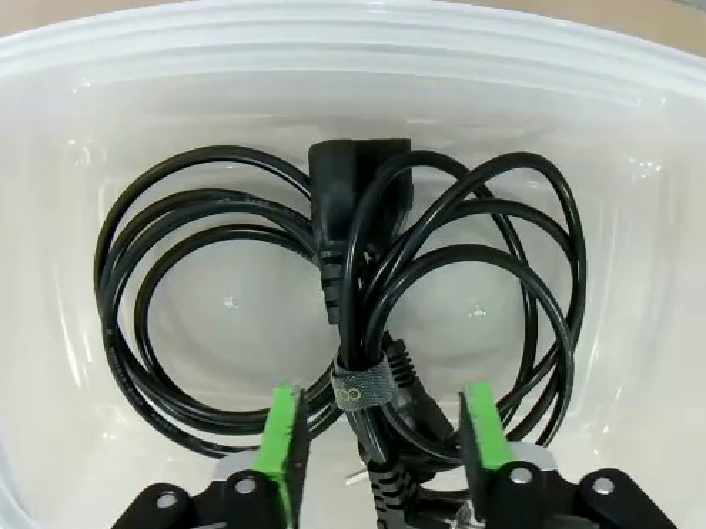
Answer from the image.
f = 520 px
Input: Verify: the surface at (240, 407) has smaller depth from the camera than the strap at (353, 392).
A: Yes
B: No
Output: B: No
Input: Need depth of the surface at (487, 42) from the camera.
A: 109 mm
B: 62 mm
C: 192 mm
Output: A: 109 mm
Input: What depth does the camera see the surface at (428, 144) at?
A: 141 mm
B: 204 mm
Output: B: 204 mm
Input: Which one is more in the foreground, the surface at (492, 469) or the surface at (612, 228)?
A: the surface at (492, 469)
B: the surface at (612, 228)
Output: A: the surface at (492, 469)
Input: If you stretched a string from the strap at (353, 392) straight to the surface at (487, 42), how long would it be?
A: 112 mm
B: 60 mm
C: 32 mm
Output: A: 112 mm
